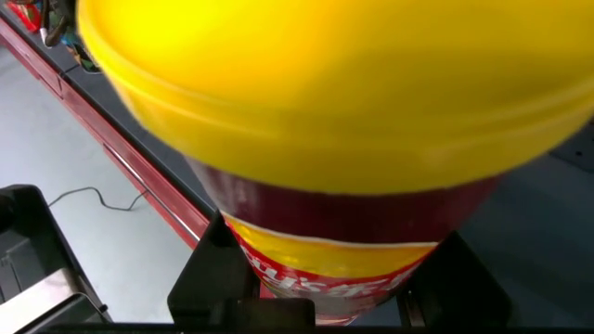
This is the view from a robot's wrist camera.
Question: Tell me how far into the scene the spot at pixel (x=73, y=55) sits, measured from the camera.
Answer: Approx. 48 centimeters.

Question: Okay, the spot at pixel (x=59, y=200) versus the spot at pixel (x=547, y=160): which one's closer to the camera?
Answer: The spot at pixel (x=547, y=160).

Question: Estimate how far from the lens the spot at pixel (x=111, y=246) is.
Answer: Approx. 126 centimeters.

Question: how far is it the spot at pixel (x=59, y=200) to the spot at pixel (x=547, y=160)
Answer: Approx. 174 centimeters.

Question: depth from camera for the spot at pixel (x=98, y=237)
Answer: Approx. 129 centimeters.

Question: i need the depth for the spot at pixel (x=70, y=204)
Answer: Approx. 138 centimeters.

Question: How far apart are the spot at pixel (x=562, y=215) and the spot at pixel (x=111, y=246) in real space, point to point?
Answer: Approx. 144 centimeters.

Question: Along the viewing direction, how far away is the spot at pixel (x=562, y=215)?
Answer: Approx. 28 centimeters.

